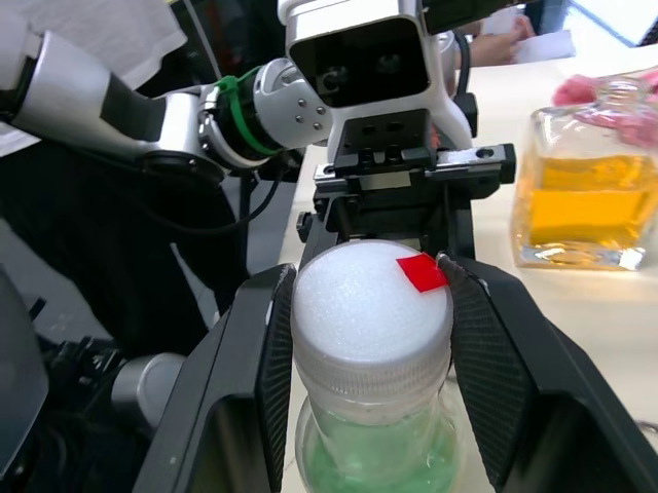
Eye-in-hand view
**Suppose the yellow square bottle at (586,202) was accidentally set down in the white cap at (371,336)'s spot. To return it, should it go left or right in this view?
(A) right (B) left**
(A) right

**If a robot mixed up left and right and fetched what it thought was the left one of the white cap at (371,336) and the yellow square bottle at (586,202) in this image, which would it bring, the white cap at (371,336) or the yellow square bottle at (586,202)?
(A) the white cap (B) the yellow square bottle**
(B) the yellow square bottle

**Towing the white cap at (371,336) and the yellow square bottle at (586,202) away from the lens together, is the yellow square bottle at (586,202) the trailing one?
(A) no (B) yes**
(A) no

